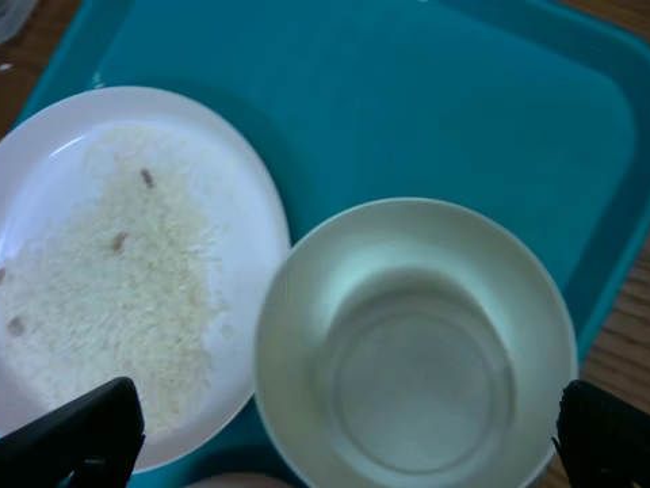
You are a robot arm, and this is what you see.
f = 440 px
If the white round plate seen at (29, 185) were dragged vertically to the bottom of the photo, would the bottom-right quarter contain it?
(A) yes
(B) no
B
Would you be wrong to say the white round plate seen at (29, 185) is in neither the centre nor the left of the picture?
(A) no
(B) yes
B
